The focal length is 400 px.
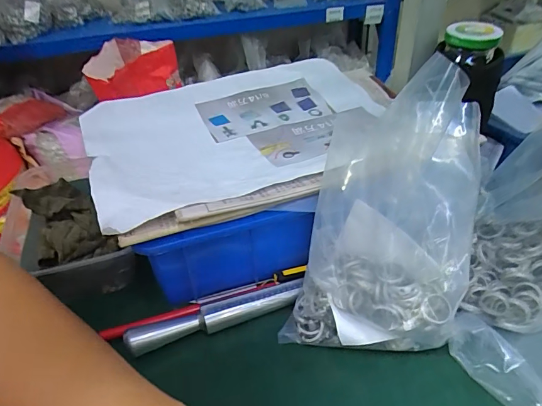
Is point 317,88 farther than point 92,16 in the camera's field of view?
No

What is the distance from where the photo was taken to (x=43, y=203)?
40.2 centimetres

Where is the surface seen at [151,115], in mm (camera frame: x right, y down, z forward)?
(-126, -92, 422)

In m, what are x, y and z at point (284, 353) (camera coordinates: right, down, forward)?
(0.011, 0.118, 0.317)

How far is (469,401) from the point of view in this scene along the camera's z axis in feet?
0.908

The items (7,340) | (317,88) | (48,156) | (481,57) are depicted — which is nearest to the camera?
(7,340)

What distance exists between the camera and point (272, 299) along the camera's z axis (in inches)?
13.14

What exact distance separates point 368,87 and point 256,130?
14.8 cm

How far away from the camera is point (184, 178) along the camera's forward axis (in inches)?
12.91

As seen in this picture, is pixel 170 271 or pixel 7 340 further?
pixel 170 271

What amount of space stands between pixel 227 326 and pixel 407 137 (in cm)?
20.2

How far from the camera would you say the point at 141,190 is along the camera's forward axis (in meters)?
0.310

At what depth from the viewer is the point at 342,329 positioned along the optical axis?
0.294m

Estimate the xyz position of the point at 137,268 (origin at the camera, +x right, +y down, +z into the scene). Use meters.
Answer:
(-0.119, 0.058, 0.358)

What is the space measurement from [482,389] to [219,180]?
0.804ft

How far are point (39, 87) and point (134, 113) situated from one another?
6.669 ft

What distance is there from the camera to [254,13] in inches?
81.83

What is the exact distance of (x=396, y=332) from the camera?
28.3 centimetres

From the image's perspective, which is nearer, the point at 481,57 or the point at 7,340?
the point at 7,340

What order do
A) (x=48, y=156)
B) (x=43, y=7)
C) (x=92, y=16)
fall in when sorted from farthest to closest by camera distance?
(x=92, y=16), (x=43, y=7), (x=48, y=156)

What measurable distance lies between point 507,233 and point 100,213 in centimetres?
33.9

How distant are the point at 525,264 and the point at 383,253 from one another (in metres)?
0.140

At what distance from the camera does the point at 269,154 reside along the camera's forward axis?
35.5cm
